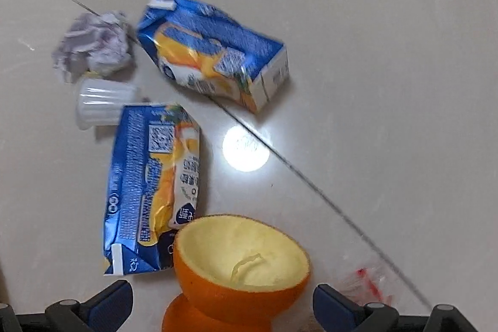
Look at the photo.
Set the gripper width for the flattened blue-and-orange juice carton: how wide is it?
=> About 6.0cm.
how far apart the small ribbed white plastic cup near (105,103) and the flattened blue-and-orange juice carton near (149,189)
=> About 8.0cm.
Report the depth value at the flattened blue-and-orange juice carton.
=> About 18.7cm.
